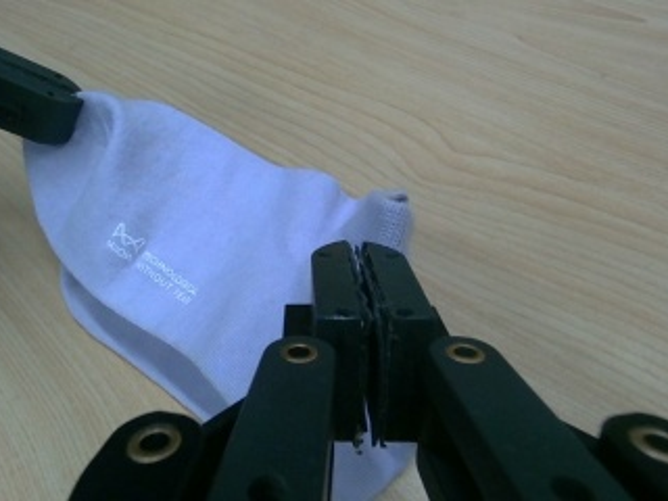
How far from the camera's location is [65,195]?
17.7 centimetres

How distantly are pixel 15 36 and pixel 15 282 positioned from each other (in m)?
0.253

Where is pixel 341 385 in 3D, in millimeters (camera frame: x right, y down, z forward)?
(1, 23, 78)

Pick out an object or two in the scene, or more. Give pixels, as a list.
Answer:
- ribbed cuff (391, 222)

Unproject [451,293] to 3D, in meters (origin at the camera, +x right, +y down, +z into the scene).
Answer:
(0.047, 0.017, 0.184)

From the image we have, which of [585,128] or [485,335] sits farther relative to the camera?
[585,128]

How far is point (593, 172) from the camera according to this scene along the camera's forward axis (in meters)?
0.215

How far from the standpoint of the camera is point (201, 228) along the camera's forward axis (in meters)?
0.171

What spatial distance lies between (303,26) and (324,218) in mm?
215

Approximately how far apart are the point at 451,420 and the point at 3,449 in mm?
179

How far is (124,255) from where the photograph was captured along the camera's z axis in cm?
16.6

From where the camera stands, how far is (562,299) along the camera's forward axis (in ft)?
0.588

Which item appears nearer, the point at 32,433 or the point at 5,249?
the point at 32,433

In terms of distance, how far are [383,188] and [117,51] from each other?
0.234 m

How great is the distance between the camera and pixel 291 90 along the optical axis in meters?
0.272

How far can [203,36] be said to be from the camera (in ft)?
1.045

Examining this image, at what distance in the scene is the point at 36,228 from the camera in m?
0.225

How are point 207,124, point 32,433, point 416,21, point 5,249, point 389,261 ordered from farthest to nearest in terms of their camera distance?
point 416,21
point 207,124
point 5,249
point 32,433
point 389,261
